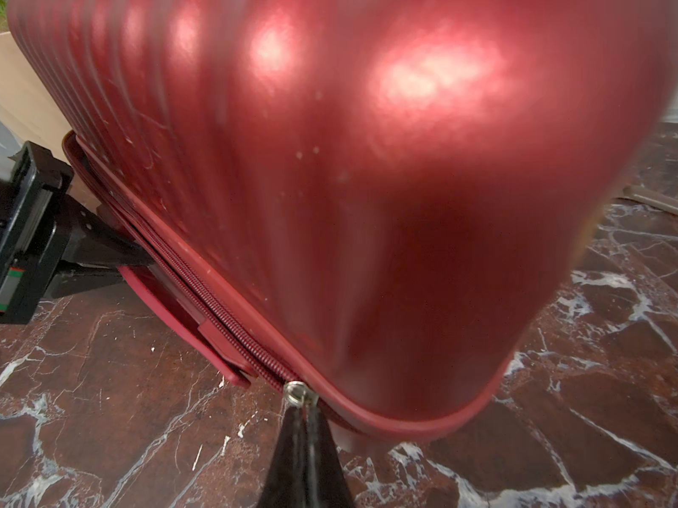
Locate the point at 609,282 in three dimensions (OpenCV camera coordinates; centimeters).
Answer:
(26.3, 2.7, 31.7)

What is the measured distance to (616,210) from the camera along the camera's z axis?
0.383m

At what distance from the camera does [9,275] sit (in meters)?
0.145

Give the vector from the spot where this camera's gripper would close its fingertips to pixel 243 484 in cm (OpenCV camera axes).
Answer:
(-5.8, 10.4, 10.4)

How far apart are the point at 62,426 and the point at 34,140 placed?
42.7 centimetres

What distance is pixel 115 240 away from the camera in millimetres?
191

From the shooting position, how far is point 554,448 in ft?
0.738

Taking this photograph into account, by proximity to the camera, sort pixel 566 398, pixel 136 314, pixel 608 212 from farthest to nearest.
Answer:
1. pixel 608 212
2. pixel 136 314
3. pixel 566 398

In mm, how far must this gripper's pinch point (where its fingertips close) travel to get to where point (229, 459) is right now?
163

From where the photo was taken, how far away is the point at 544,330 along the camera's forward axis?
28.2 centimetres

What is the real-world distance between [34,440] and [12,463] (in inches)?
0.69

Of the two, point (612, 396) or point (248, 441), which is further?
point (612, 396)

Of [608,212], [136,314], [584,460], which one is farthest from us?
[608,212]

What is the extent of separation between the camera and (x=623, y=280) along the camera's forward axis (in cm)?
31.9

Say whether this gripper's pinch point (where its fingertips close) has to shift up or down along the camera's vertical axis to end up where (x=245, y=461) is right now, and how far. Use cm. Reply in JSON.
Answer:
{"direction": "down", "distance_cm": 9.4}

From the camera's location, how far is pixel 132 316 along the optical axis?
0.276 metres

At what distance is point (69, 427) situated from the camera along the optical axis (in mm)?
211

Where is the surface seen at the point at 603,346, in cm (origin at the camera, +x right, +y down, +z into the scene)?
(22.3, 7.4, 27.5)

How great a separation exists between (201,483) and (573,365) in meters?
0.308

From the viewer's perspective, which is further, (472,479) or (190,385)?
(190,385)

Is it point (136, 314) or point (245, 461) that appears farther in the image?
point (136, 314)

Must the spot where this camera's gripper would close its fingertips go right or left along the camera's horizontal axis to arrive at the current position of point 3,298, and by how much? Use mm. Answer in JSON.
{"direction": "left", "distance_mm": 191}

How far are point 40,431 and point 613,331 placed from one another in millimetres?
501

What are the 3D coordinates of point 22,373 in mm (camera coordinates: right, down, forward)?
(-302, 107, 235)

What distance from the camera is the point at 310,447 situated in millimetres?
73

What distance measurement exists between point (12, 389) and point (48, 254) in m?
0.186

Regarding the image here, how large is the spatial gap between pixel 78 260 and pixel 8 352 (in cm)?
20.0
